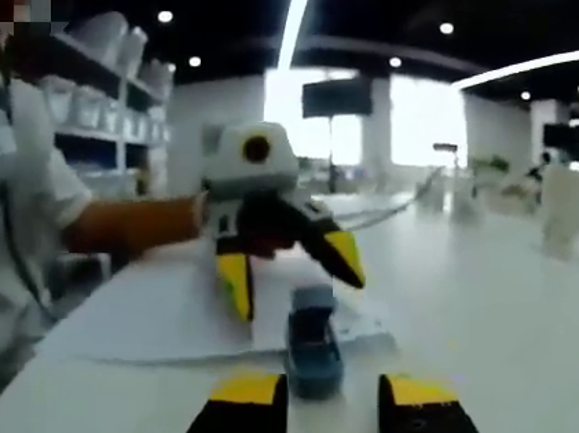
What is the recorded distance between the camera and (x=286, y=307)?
0.239 m

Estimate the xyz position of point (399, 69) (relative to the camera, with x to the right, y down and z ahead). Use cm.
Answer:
(182.6, -263.8, 442.1)

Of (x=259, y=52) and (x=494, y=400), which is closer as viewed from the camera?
(x=494, y=400)

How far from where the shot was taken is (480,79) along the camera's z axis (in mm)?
4167

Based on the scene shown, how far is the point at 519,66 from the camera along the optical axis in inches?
127.21

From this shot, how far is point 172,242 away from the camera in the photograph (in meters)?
0.376

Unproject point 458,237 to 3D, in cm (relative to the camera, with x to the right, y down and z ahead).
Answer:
(28.0, 3.0, 42.9)

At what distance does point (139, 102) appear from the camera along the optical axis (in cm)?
285.7

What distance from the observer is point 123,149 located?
223.7 centimetres

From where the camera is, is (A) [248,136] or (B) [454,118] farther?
(B) [454,118]

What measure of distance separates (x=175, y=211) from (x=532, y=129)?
6741 mm

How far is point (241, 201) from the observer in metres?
0.256

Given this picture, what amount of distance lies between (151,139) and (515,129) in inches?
246.36

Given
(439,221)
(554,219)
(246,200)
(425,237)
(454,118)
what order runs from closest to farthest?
(246,200) → (554,219) → (425,237) → (439,221) → (454,118)

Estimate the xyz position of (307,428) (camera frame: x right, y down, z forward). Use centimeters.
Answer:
(0.5, 9.8, 11.1)

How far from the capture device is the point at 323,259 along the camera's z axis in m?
0.222

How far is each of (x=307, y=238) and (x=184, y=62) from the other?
481.3cm

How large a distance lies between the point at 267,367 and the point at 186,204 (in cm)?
26.0

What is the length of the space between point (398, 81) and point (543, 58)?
2.624m

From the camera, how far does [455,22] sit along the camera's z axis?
280.9cm

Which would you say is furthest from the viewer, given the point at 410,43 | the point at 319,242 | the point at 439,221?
the point at 410,43

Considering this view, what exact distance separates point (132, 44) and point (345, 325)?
3.031 meters

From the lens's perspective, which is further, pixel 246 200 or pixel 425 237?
pixel 425 237
